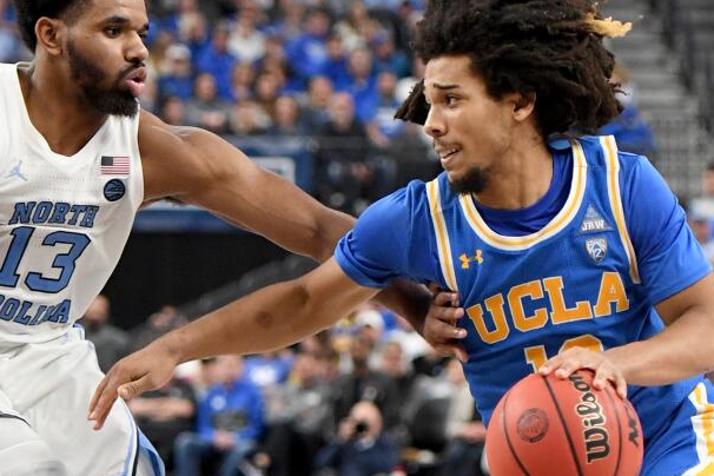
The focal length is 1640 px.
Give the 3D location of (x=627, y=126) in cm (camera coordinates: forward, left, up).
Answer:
(1569, -258, 106)

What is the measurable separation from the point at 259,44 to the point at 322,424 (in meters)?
5.37

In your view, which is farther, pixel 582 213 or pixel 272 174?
pixel 272 174

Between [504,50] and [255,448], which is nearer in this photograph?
[504,50]

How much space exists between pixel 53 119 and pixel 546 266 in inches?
63.7

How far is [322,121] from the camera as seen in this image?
15.4 m

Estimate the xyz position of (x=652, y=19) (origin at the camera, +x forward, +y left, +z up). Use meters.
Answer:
(21.02, -3.77, 2.79)

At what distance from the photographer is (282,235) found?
5.40m

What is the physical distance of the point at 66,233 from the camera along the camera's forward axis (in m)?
4.99

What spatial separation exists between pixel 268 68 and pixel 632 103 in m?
4.15

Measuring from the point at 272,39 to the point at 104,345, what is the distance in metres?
4.64

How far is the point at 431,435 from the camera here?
1268 cm

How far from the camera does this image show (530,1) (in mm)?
4616

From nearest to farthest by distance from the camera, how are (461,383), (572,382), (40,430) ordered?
(572,382) < (40,430) < (461,383)

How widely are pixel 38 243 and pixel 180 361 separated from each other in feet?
2.05

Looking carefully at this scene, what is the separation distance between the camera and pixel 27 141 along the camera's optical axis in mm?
4926

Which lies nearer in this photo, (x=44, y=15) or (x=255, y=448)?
(x=44, y=15)

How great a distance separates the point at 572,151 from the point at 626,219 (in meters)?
0.29

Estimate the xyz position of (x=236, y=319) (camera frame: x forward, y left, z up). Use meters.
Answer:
(4.79, 0.35, -0.24)

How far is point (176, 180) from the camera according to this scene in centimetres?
529

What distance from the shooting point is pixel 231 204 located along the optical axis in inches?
211

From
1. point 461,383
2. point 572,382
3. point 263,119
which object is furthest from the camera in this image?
point 263,119

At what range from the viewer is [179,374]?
13505 millimetres
